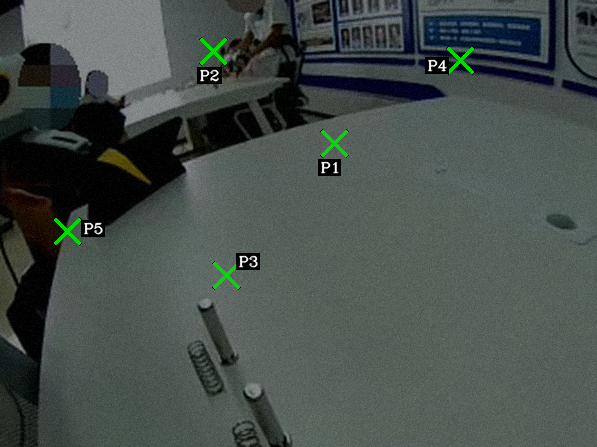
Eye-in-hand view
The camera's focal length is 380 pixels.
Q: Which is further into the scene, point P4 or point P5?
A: That's point P4.
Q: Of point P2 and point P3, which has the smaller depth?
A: Point P3, it seems.
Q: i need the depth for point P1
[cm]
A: Estimated at 77cm.
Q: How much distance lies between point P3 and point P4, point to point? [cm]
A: Straight line: 258cm.
